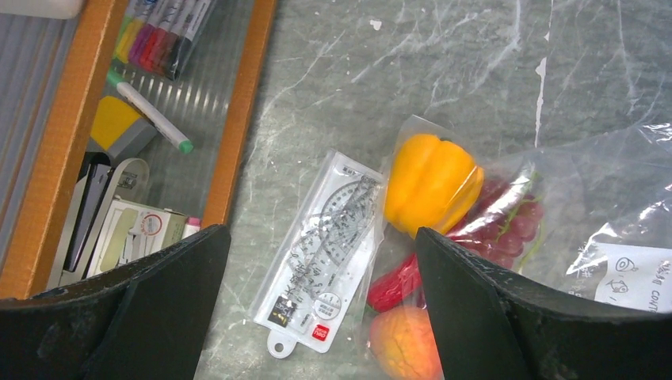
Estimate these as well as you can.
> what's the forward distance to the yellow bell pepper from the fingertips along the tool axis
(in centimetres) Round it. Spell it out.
Nine centimetres.
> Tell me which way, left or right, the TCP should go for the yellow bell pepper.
Right.
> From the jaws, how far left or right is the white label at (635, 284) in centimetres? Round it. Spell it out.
Right by twenty centimetres.
